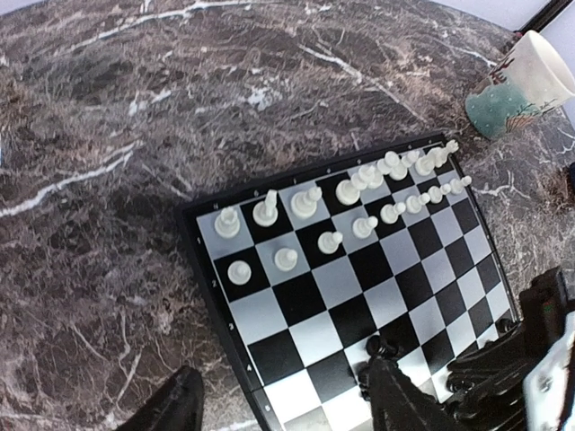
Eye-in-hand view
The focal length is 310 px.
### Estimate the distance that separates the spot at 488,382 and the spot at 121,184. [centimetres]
~27.0cm.

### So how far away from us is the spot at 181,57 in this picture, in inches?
~10.8in.

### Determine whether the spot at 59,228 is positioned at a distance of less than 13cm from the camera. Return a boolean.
False

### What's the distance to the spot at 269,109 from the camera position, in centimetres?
~27.4cm.

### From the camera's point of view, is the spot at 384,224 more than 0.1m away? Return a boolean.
True

